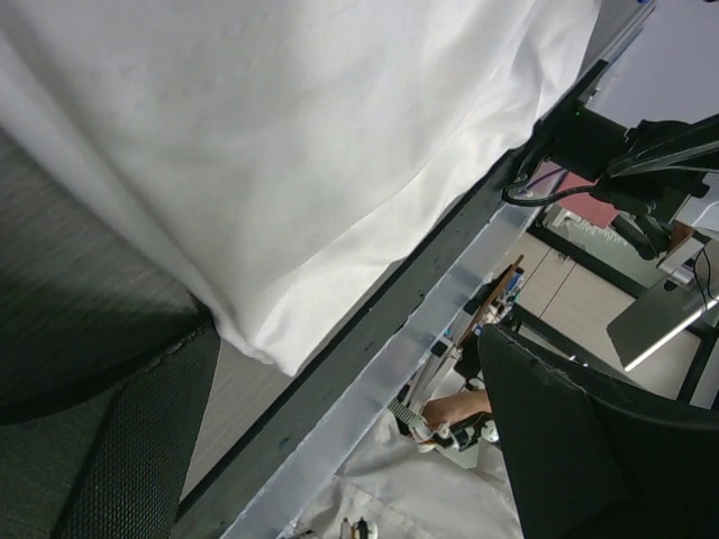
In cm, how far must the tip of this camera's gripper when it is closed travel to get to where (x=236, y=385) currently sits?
7.9

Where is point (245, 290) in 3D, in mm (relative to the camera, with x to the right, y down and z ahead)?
(-31, 5, 117)

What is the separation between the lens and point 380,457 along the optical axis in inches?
40.86

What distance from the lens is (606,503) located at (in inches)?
2.95

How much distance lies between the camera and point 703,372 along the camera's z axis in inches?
151.74

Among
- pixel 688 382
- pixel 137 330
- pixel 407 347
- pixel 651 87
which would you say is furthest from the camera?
pixel 688 382

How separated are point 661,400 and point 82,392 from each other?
0.352 feet

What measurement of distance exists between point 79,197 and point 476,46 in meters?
0.106

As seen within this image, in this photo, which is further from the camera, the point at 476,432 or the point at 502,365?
the point at 476,432

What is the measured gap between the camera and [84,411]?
0.243 ft

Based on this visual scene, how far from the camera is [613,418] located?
7.2cm

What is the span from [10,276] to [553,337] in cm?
445.0

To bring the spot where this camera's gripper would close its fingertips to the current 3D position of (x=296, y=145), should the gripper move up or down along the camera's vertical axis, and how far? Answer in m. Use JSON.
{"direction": "up", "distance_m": 0.045}

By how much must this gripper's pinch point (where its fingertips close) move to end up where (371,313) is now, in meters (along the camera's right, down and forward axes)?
(0.011, 0.012, 0.169)

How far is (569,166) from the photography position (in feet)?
1.522

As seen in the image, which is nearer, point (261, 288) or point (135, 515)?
point (135, 515)

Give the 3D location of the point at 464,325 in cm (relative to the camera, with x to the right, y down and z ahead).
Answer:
(21.6, 11.1, 91.7)

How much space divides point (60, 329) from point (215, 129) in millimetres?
60

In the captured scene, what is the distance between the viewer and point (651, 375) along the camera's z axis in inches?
157.53

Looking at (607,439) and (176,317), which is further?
(176,317)

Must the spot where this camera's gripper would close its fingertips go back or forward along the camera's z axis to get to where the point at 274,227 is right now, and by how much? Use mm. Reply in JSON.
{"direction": "back", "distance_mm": 42}

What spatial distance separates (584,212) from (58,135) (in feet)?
3.699

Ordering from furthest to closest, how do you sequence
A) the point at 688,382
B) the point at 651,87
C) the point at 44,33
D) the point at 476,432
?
the point at 688,382, the point at 476,432, the point at 651,87, the point at 44,33

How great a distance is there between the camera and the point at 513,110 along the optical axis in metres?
0.178

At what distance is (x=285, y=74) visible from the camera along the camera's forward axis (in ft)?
0.251

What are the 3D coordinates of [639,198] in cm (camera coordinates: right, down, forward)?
(26.4, -7.0, 41.3)

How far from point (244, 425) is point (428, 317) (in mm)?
348
